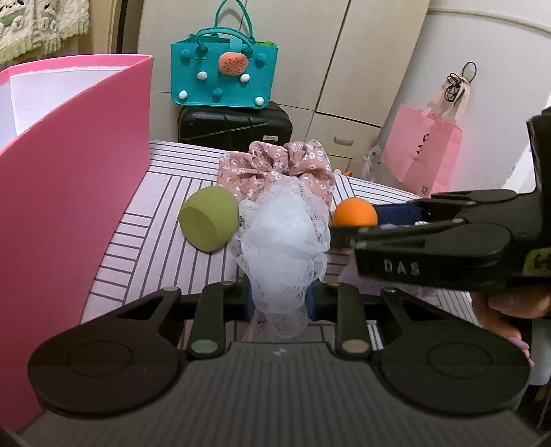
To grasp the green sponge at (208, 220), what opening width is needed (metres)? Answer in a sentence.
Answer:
The width across the green sponge at (208, 220) works out to 0.039 metres.
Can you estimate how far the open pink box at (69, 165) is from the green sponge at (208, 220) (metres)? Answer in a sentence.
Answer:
The Euclidean distance from the green sponge at (208, 220) to the open pink box at (69, 165) measures 0.093 metres.
